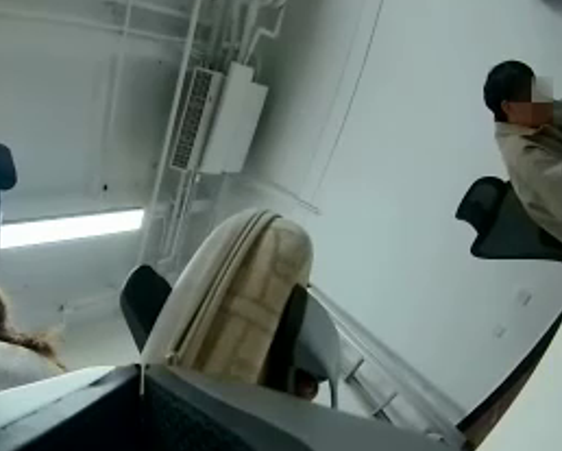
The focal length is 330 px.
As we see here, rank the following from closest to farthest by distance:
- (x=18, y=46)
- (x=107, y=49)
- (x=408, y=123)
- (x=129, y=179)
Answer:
(x=18, y=46) → (x=107, y=49) → (x=408, y=123) → (x=129, y=179)

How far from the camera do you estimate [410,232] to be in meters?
2.489

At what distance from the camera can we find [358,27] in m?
2.402

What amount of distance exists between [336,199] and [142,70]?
1880 mm

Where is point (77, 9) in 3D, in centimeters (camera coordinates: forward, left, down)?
(168.6, 127.0, -151.9)

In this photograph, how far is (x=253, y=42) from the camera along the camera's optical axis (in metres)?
2.367

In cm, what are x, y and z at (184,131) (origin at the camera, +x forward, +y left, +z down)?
(242.0, 71.5, -73.2)

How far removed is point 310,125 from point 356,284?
1.326 meters

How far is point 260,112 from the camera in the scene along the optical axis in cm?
283.1

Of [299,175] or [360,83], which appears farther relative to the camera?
[299,175]

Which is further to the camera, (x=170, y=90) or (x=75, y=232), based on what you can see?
(x=170, y=90)

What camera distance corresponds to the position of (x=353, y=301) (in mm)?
2812

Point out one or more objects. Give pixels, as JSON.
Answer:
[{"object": "case", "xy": [238, 279]}]

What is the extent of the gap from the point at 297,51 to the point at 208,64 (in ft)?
2.534

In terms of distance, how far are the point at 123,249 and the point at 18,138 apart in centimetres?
147.3

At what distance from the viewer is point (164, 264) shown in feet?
10.527

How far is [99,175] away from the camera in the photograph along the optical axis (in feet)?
8.165

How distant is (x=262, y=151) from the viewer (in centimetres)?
309.8
